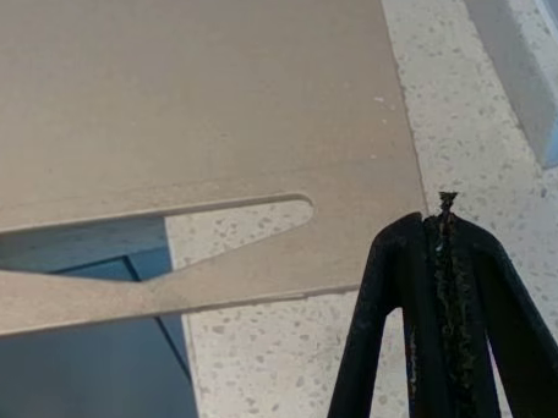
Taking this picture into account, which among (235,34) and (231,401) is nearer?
(231,401)

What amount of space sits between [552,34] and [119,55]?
19.9 cm

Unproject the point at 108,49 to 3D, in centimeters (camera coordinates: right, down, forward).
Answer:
(-8.0, -7.5, 39.3)

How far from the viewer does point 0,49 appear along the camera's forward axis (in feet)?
1.319

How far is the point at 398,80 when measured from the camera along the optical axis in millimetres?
355

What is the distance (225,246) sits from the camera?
1.099ft

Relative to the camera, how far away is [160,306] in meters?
0.321

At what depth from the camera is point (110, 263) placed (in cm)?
35.7

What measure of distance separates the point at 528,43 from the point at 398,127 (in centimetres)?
6.4

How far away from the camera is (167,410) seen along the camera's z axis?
1.952 feet

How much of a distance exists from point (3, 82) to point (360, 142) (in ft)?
0.569

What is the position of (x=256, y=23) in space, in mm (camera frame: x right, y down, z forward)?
(-10, -87, 387)

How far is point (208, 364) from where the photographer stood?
30.8cm

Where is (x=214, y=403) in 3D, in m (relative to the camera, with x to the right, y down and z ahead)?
(-0.024, 0.074, 0.299)

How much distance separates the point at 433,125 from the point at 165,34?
5.34 inches

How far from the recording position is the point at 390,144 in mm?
340

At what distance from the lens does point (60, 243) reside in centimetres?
35.2

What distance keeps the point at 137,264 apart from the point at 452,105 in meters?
0.157

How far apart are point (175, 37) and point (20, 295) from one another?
14.2 cm
